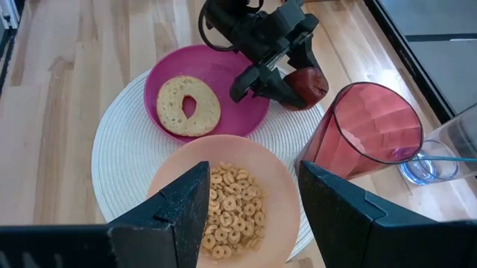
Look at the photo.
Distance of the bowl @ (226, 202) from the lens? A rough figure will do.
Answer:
30 centimeters
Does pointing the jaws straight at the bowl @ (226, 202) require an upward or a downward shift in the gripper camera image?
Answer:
down
